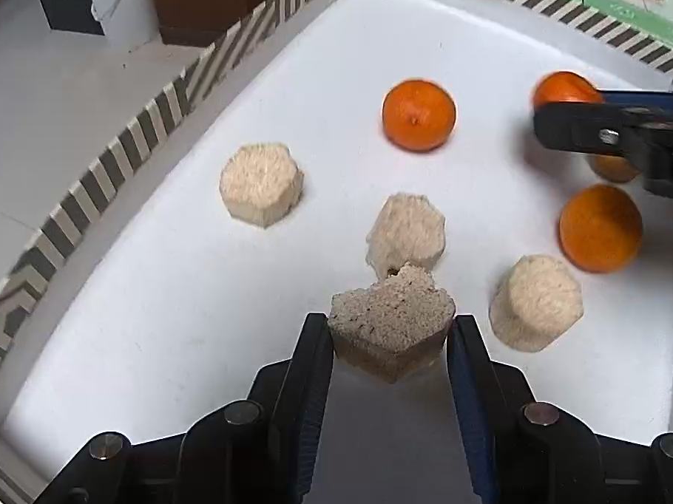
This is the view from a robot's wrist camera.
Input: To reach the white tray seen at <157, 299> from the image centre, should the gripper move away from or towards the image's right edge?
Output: Away from
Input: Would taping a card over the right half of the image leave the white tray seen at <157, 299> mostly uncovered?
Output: Yes
